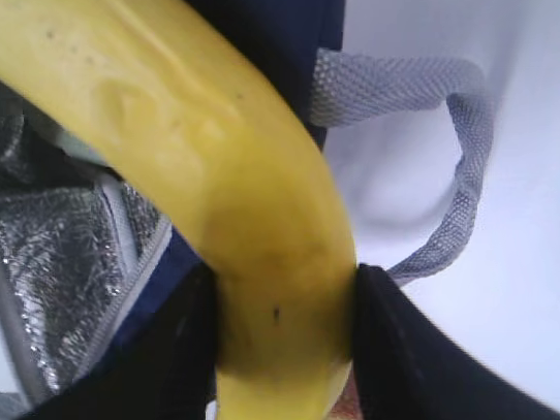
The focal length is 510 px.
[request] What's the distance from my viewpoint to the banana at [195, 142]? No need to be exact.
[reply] 9 centimetres.
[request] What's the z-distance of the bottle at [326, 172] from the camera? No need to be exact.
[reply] Not visible.
